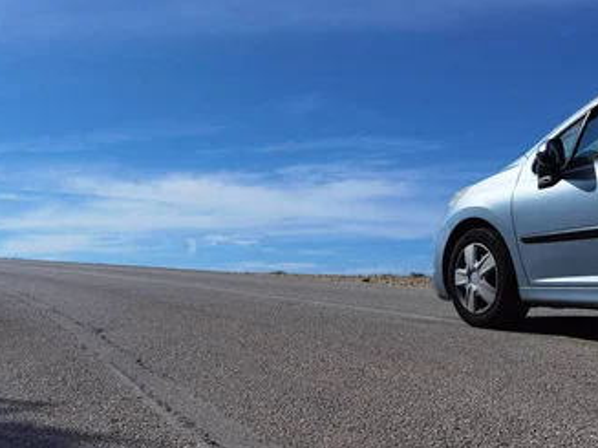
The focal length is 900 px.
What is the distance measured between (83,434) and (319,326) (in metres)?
3.61

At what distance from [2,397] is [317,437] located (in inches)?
70.8

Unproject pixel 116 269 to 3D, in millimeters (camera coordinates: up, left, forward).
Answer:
(-968, 3849, 18733)

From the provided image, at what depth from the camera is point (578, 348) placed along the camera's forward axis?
6.05 metres

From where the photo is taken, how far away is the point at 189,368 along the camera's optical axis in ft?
17.9

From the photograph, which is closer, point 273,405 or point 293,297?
point 273,405

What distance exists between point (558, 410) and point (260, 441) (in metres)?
1.46

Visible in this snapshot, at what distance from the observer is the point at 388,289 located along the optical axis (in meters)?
11.7

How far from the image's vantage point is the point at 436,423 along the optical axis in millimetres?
4069

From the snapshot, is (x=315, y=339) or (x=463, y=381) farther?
(x=315, y=339)

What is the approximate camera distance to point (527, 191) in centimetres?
662

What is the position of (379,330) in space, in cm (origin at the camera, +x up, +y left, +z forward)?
(-81, -61, 704)

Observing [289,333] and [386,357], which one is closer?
[386,357]

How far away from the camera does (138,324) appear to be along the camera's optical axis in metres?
7.55

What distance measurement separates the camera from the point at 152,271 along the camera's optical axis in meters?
18.4

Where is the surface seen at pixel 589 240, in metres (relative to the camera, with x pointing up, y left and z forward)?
(-0.10, -1.88, 6.06)

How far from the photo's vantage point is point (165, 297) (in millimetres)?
10380

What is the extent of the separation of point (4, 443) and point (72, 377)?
1414mm

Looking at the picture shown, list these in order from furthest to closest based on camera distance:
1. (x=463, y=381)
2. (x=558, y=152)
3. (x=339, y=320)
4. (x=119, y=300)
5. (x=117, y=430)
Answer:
(x=119, y=300)
(x=339, y=320)
(x=558, y=152)
(x=463, y=381)
(x=117, y=430)

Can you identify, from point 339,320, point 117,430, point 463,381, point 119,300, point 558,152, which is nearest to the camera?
point 117,430

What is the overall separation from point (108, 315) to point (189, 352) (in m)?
2.40

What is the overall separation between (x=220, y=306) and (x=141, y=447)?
5510 millimetres

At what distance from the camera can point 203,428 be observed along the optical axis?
3.99m
